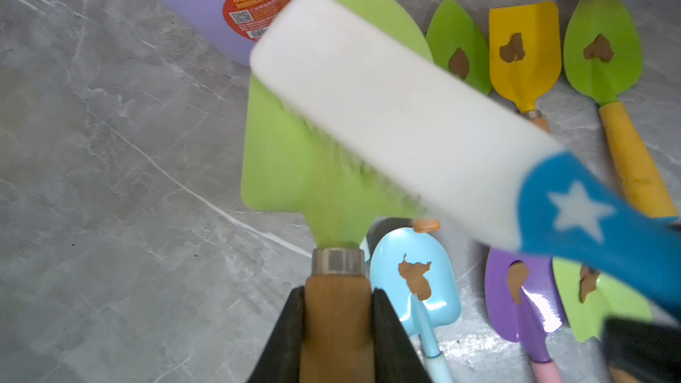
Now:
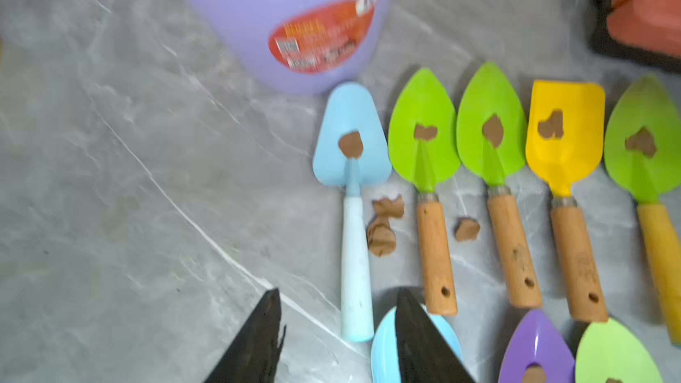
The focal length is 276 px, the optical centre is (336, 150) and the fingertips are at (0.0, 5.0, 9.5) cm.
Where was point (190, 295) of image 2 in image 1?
[206, 257]
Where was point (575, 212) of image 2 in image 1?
[540, 123]
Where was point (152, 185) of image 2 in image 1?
[155, 170]
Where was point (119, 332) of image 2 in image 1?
[150, 299]
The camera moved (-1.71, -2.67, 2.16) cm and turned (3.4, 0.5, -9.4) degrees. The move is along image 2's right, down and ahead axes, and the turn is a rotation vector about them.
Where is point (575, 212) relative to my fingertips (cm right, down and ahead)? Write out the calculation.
Match in image 1: (540, 123)
Lens distortion: small, but non-square pixels can throw off triangulation
Estimated depth ≈ 22.7 cm
Right of the camera ≈ 19.8 cm
Down from the camera ≈ 4.7 cm
Offset = (right, down, depth) − fingertips = (19.8, 4.7, 22.7) − (0.0, 5.0, 9.5) = (19.8, -0.3, 13.2) cm
Between the fingers? no
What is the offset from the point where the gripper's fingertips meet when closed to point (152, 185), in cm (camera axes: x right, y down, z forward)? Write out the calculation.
Match in image 1: (155, 170)
Lens distortion: small
With the camera's turn undone = (155, 170) rotated by (-3.4, -0.5, 9.4) degrees = (149, 156)
Shift in y = 156 − 185 = -29 px
Pixels from centre = 156 − 150 = 6 px
Depth = (focal length × move down − pixels from centre × move ahead) / shift = (276 × (-2.67) − 6 × 2.16) / (-29) = (-736.92 − 12.96) / (-29) = -749.88 / (-29) = 25.9 cm
Right of the camera ≈ -17.3 cm
Down from the camera ≈ 3.1 cm
Offset = (right, down, depth) − fingertips = (-17.3, 3.1, 25.9) − (0.0, 5.0, 9.5) = (-17.3, -1.9, 16.4) cm
Between the fingers? no
